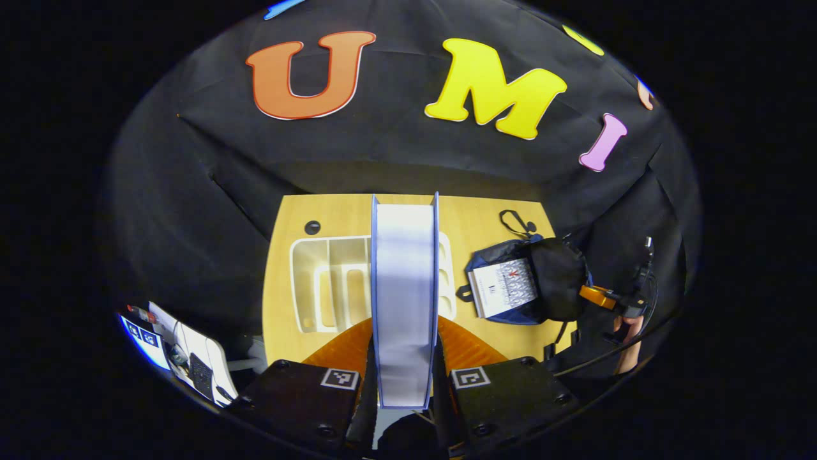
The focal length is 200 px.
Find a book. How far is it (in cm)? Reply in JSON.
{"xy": [404, 299], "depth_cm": 11.8}
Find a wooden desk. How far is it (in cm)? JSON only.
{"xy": [281, 268], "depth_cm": 51.1}
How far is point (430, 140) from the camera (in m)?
0.462
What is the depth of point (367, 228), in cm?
62.8
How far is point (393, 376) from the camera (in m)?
0.106
